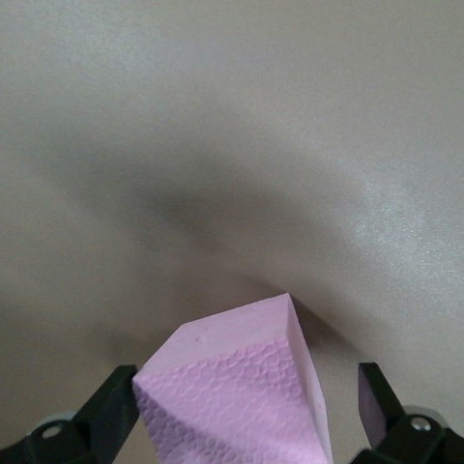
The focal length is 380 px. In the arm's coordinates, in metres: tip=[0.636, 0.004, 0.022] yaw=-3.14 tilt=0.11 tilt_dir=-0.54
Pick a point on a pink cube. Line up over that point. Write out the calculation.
Pink cube: at (238, 391)
Spot straight below the gripper: (249, 369)
Gap right in the image ≈ 0.003 m
Gap up in the image ≈ 0.009 m, after correcting for the viewing angle (in raw pixels, the point is below the landing spot)
Image right, in the arm's axes = (cos(yaw), sin(yaw)) = (cos(-3.14), sin(-3.14)) = (-1.000, -0.002)
Image up, in the arm's axes = (-sin(yaw), cos(yaw)) = (0.002, -1.000)
Move = gap right * image right + gap up * image up = 0.003 * (-1.000, -0.002) + 0.009 * (0.002, -1.000) = (-0.003, -0.009) m
Goal = tip + move = (0.636, 0.004) + (-0.003, -0.009) = (0.633, -0.005) m
Length of the move = sqrt((-0.003)^2 + (-0.009)^2) = 0.009 m
Lined up before moving (within 0.02 m)? 0.009 < 0.02, so yes
